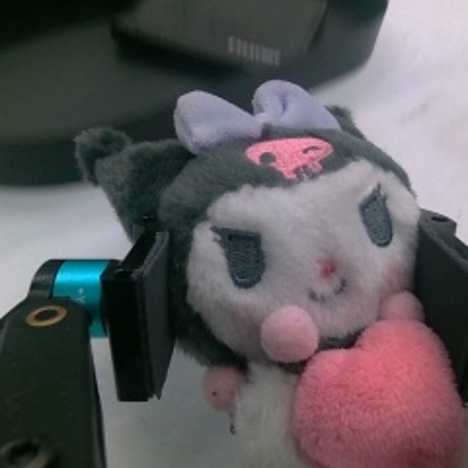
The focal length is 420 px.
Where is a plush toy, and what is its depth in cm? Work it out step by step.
Position in the image: (277, 197)
Edges: (182, 346), (418, 217)
Size in the image = √((418 - 182)² + (346 - 217)²) = 269 px
True size ≈ 6.0 cm
Distance from the camera = focal length · true size / size in the image = 420 · 6.0 / 269 = 9.4 cm
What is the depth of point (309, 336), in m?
0.080
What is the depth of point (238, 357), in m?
0.089
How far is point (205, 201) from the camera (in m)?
0.091
